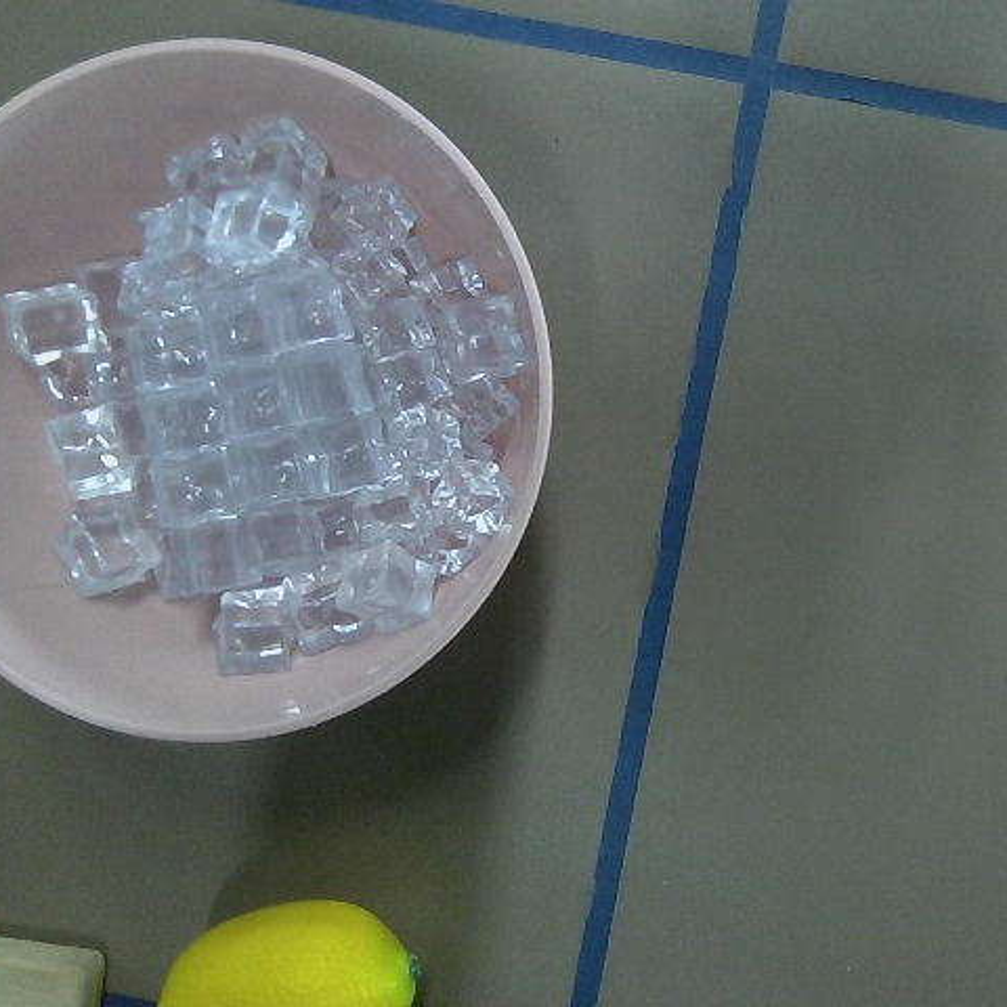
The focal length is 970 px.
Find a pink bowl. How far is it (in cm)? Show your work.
Position in the image: (70, 156)
Edge pixels: (263, 45), (263, 735)
Size in pixels = 735 − 45 = 690 px
Real size ≈ 19.7 cm
Distance from the camera = focal length × real size ÷ size in pixels = 970 × 19.7 ÷ 690 = 27.7 cm
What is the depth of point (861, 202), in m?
0.367
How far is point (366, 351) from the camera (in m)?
0.317
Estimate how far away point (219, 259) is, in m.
0.312
